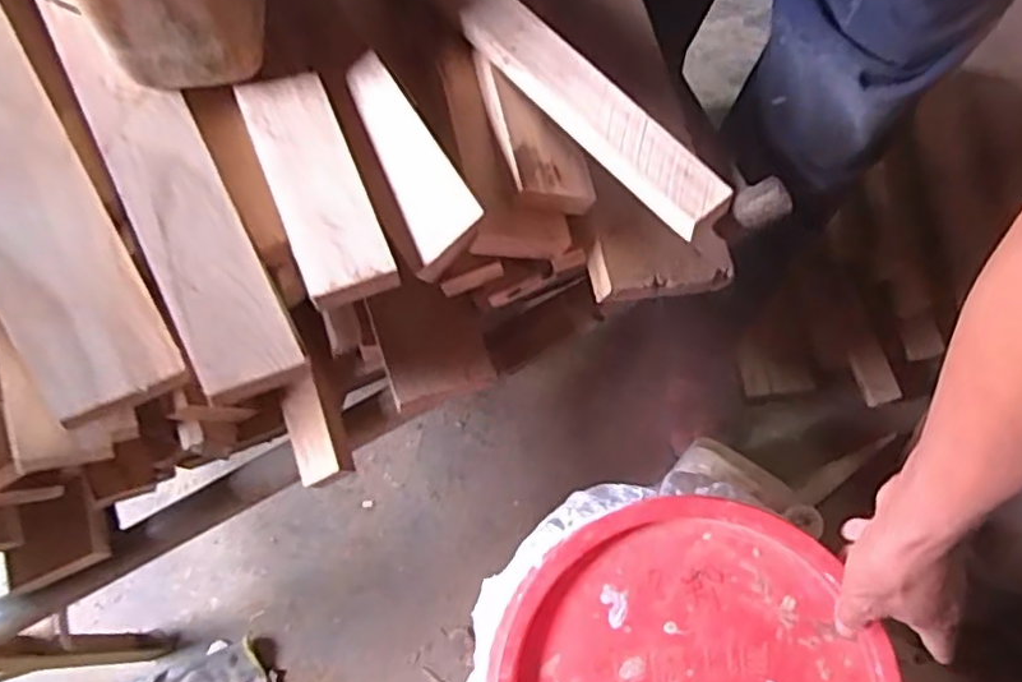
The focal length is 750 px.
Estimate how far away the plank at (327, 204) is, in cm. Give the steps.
Edge pixels: (275, 79), (359, 298)
True span ≈ 13.6 cm
Apparent span = √((359 − 275)² + (298 − 79)²) = 235 px
Distance from the camera = focal length × true span ÷ apparent span = 750 × 13.6 ÷ 235 = 43.4 cm
